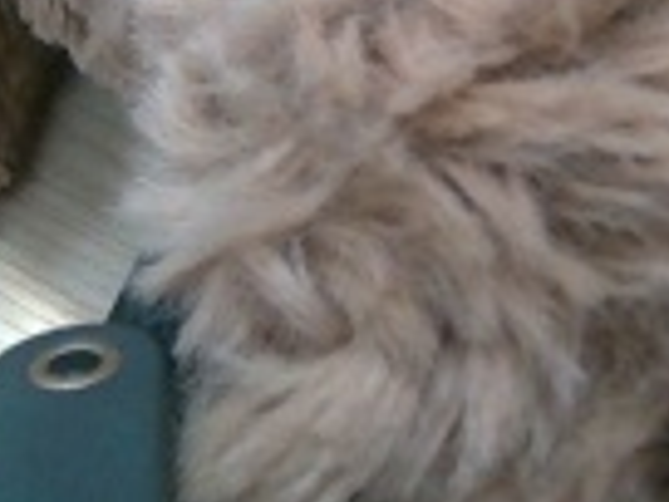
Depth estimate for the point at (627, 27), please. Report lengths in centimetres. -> around 6.9 cm
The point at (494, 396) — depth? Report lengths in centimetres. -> around 6.5 cm
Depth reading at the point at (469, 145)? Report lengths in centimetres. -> around 6.8 cm
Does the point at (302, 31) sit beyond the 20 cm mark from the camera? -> nope
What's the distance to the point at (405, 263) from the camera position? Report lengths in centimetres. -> around 6.8 cm
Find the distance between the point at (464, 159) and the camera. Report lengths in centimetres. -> around 6.8 cm
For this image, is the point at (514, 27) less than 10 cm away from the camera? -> yep
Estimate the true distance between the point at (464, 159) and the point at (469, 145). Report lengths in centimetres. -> around 0.1 cm
